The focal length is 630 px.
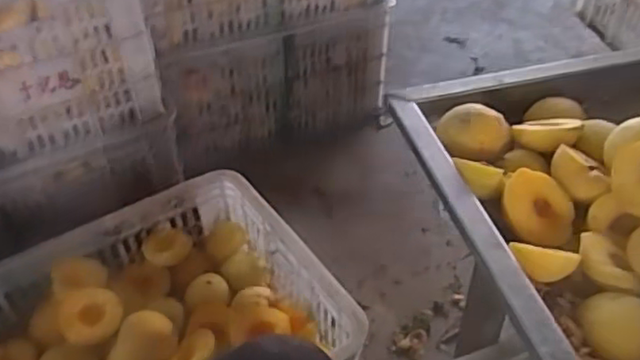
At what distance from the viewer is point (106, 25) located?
855 mm

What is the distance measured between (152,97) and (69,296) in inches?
13.13

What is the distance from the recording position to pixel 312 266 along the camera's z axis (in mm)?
759

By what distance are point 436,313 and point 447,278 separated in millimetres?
83

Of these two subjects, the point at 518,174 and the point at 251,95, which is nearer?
the point at 518,174

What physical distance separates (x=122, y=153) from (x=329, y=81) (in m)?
0.506

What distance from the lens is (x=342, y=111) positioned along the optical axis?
138.7 cm

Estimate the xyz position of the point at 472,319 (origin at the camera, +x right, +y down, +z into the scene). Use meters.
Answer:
(0.251, 0.230, 1.036)

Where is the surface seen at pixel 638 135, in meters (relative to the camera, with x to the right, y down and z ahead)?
(0.305, -0.042, 0.601)

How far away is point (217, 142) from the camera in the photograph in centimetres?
129.9

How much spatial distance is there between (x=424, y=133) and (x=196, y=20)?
2.016 feet

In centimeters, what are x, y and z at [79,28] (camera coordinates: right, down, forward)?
(-32.3, -20.3, 84.3)

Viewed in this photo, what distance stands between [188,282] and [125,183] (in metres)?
0.246

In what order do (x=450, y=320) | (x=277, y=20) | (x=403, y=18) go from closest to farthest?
(x=450, y=320), (x=277, y=20), (x=403, y=18)

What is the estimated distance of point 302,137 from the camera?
1.376 metres

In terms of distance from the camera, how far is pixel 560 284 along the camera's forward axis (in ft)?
1.866

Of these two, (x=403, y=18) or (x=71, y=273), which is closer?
(x=71, y=273)

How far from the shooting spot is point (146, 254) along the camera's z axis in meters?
0.856

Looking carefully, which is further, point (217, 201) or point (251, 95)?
point (251, 95)

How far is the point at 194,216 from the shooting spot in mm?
911

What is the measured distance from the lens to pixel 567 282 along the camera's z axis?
574 mm

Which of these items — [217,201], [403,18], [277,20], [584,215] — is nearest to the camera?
[584,215]

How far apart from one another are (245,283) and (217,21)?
529 millimetres
